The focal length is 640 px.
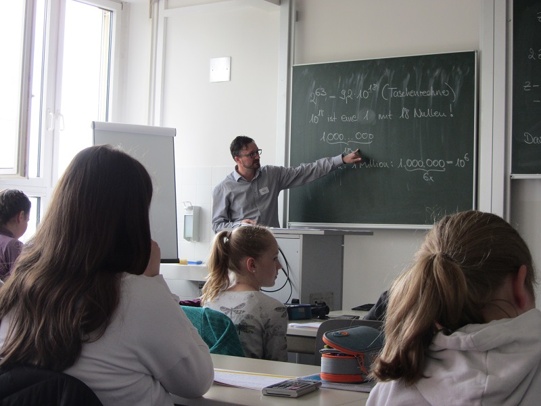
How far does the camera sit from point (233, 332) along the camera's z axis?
2168 millimetres

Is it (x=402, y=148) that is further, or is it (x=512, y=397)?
(x=402, y=148)

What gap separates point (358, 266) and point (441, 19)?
1892 mm

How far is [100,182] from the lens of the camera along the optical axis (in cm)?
145

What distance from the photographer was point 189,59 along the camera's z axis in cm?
564

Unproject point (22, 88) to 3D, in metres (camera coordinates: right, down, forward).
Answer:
(-1.77, -0.81, 4.55)

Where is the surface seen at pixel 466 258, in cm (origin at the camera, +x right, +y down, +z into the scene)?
(37, 10, 119)

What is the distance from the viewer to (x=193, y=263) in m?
5.29

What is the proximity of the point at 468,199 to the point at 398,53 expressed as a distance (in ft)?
3.99

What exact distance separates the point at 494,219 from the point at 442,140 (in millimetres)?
3355

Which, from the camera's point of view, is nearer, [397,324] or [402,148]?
[397,324]

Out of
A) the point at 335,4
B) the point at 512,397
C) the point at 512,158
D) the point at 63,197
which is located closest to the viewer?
the point at 512,397

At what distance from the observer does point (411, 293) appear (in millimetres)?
1176

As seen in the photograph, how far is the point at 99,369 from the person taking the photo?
53.9 inches

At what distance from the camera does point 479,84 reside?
4.38 metres

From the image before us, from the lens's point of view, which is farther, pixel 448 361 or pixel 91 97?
pixel 91 97

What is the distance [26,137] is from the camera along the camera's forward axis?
4.44m

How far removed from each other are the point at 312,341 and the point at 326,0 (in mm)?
3138

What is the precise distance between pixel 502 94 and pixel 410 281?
3.42 m

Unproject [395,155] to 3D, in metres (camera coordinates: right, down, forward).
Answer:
(0.91, -0.35, 4.65)

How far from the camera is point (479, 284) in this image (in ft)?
3.91

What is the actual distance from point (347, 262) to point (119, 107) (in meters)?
2.60

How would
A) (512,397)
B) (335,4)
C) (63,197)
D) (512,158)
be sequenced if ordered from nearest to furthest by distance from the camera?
(512,397) < (63,197) < (512,158) < (335,4)
